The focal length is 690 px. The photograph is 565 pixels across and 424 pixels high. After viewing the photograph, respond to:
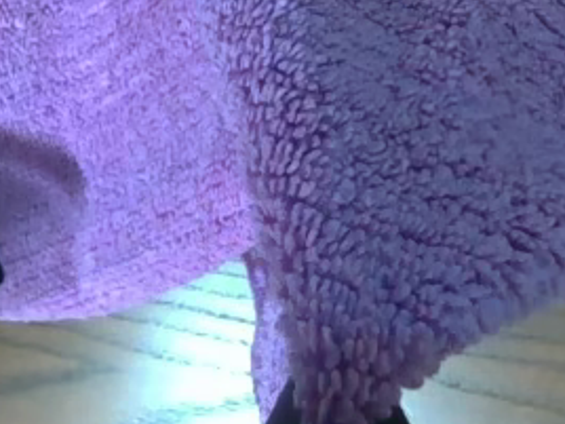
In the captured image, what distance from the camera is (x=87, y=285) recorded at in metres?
0.231

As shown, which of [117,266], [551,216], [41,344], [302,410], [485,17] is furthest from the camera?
[41,344]

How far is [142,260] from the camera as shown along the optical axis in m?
0.214

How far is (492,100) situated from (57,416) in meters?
0.236

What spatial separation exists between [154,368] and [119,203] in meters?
0.082

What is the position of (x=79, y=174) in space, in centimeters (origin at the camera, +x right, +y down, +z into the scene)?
(-6.6, -1.3, 22.8)

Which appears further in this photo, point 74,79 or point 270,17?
point 74,79

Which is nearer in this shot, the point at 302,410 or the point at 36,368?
the point at 302,410

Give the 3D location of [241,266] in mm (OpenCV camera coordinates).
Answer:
(-14, 20, 254)

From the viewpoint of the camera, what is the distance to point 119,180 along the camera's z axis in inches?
8.61

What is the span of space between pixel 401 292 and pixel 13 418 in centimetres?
25.0

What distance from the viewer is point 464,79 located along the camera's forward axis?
11.5 centimetres

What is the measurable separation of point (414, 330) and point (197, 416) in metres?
0.201

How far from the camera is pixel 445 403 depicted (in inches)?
9.58

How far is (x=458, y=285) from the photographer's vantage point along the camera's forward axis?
0.301ft

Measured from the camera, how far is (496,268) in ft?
0.315

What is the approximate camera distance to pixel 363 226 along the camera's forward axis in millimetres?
93

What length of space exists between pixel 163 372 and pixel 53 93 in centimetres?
11.3

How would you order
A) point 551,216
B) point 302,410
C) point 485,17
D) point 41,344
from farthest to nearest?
1. point 41,344
2. point 485,17
3. point 551,216
4. point 302,410

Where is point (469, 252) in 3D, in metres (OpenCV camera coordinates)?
(0.026, 0.006, 0.095)

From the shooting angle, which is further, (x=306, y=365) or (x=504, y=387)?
(x=504, y=387)

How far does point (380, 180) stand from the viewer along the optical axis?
0.321 feet

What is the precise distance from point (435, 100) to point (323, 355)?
0.049 metres
